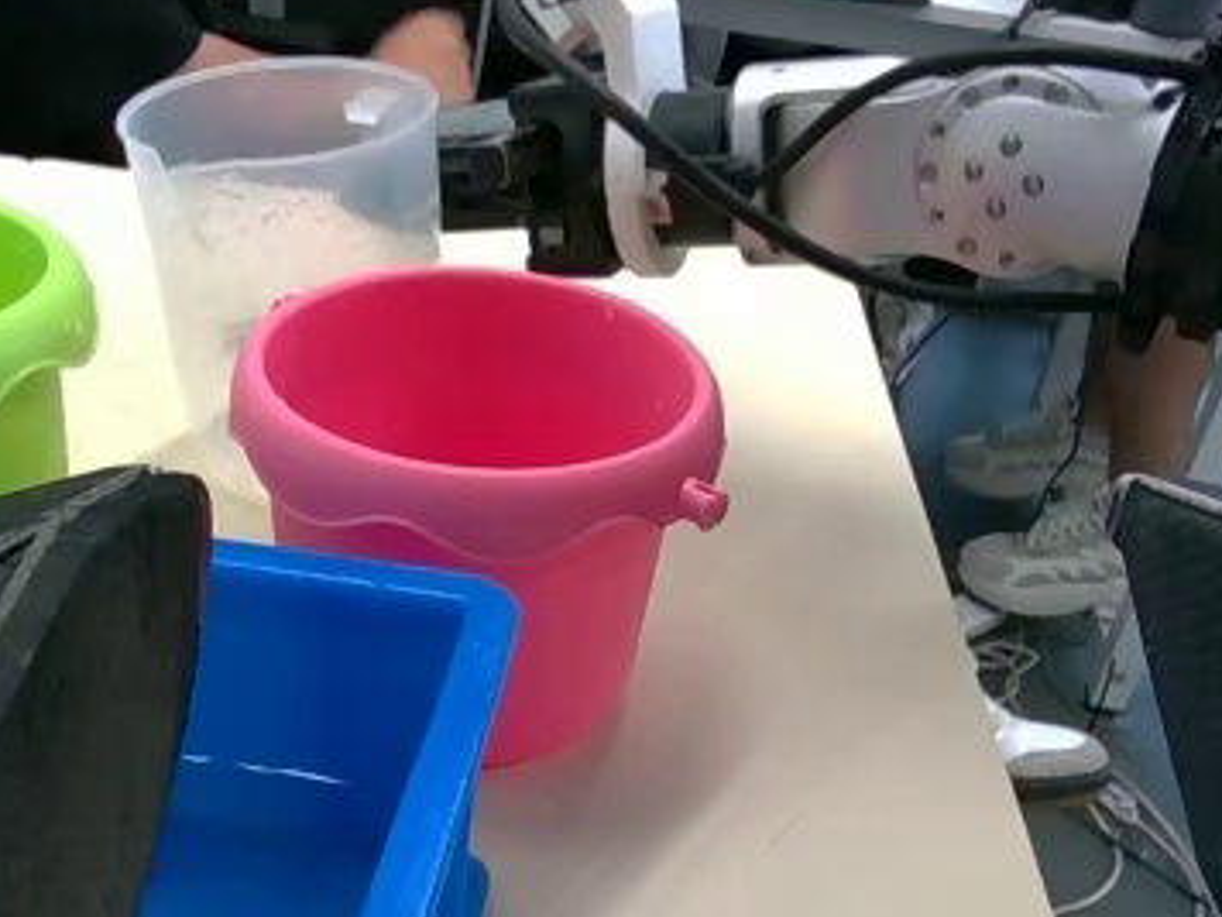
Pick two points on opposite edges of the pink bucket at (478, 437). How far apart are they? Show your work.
True span ≈ 12.1 cm
Edges: (337, 287), (643, 612)
Span in the image = √((643 - 337)² + (612 - 287)²) = 446 px
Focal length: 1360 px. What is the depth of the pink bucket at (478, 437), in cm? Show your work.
Distance = focal length · true span / span in the image = 1360 · 12.1 / 446 = 36.9 cm
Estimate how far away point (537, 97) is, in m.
0.41
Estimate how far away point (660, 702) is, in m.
0.38
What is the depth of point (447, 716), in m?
0.24
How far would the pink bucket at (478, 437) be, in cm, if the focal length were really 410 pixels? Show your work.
Distance = focal length · true span / span in the image = 410 · 12.1 / 446 = 11.1 cm
